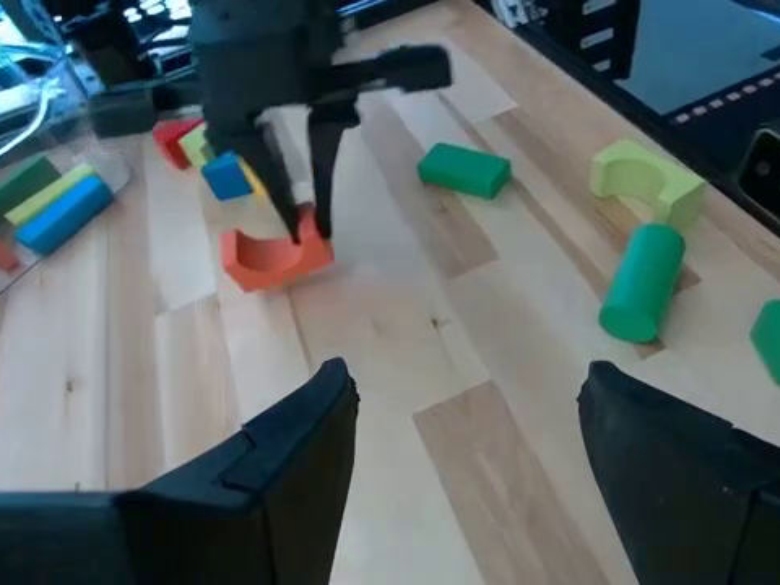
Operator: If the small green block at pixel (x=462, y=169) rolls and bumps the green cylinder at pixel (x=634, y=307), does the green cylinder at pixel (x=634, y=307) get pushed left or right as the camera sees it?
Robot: Right
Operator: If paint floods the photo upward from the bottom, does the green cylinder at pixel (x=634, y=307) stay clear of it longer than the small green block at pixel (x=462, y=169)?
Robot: No
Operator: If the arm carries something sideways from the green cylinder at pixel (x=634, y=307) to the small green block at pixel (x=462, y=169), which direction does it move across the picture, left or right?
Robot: Left
